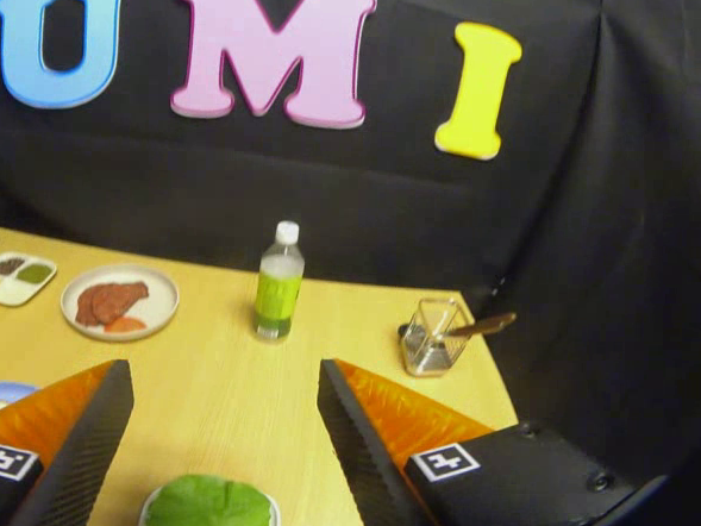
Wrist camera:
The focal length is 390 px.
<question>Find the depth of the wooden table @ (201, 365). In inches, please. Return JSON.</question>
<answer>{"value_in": 20.8}</answer>
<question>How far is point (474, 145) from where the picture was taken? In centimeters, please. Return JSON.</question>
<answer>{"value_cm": 75.5}</answer>
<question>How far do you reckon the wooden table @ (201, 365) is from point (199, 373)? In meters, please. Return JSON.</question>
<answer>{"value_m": 0.016}</answer>
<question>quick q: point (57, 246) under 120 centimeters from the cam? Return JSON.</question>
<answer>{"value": true}</answer>
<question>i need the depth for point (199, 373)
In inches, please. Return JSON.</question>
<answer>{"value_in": 20.3}</answer>
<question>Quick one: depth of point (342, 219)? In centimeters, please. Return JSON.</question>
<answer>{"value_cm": 80.4}</answer>
